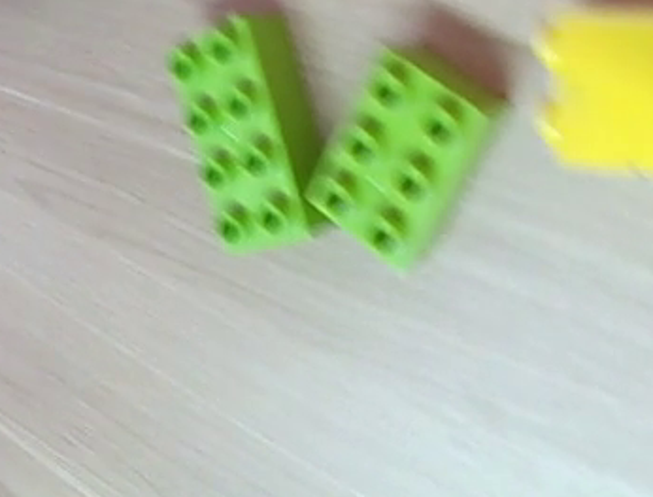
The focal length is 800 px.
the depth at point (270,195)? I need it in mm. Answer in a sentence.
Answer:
Measured from the camera, point (270,195) is 217 millimeters away.
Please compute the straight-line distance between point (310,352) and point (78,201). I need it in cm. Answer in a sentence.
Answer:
The distance from point (310,352) to point (78,201) is 11.4 centimeters.
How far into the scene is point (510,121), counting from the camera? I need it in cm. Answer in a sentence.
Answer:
Along the camera's viewing axis, point (510,121) is 19.5 centimeters out.
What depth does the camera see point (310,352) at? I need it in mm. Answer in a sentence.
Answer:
Point (310,352) has a depth from the camera of 250 millimeters.
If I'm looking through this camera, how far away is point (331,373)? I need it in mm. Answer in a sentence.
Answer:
From where the picture was taken, point (331,373) is about 248 millimeters away.
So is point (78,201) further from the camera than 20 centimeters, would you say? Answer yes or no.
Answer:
Yes
